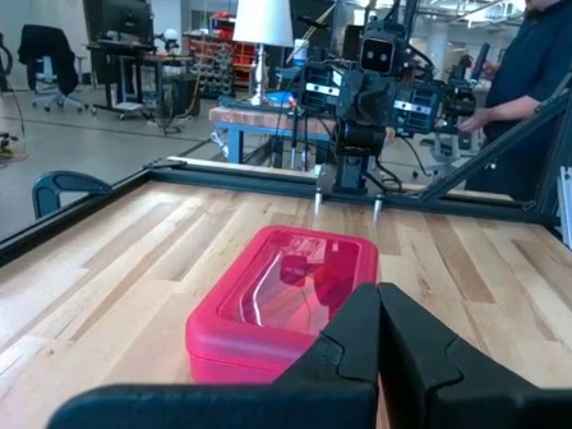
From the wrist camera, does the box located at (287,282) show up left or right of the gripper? Left.
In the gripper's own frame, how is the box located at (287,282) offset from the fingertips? 6.4 cm left, 12.3 cm down and 25.9 cm forward.
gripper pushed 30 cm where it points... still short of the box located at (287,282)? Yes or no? No.
